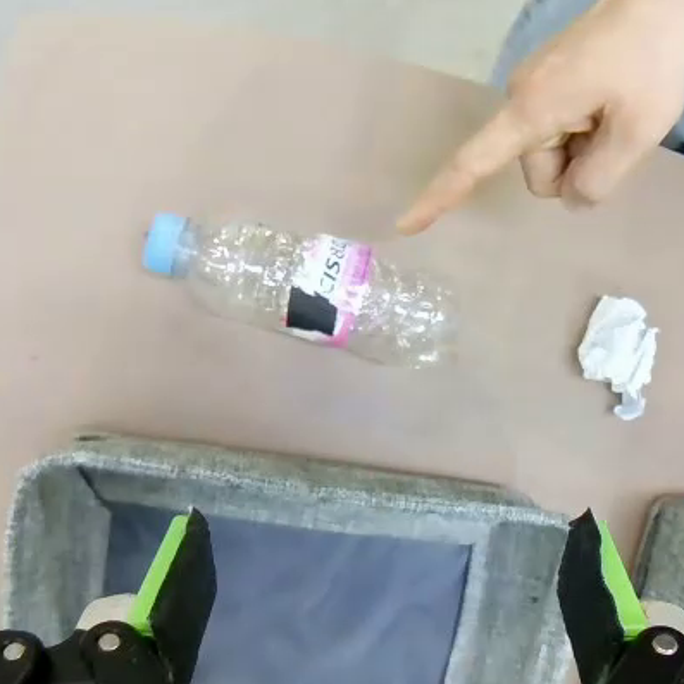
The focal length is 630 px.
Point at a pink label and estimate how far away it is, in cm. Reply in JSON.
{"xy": [331, 278], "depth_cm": 32.1}
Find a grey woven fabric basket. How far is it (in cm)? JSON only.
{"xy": [510, 653], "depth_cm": 33.5}
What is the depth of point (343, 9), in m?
1.317
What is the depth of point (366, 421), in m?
0.376
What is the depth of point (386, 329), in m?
0.351
